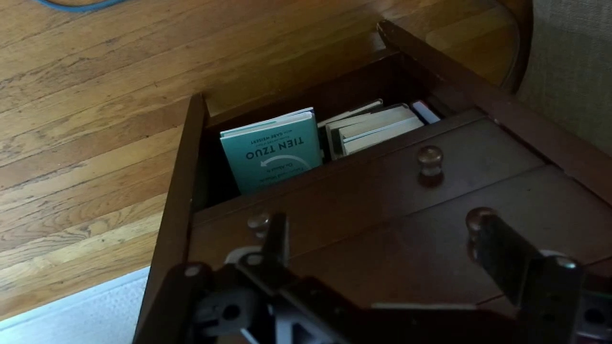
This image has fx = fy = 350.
| the top drawer at (382, 258) observed depth | 0.31 m |
| camera depth of point (176, 193) | 0.48 m |
| direct distance the top drawer at (382, 258)–point (533, 148) | 0.19 m |
| foreground pick, point (560, 154) vs point (592, 239) | Point (592, 239) |
| camera distance difference point (92, 212) vs point (235, 245) | 0.53 m |
| point (92, 212) to point (235, 245) straight line | 0.71 m |
| point (48, 198) depth from viewpoint | 0.86 m |
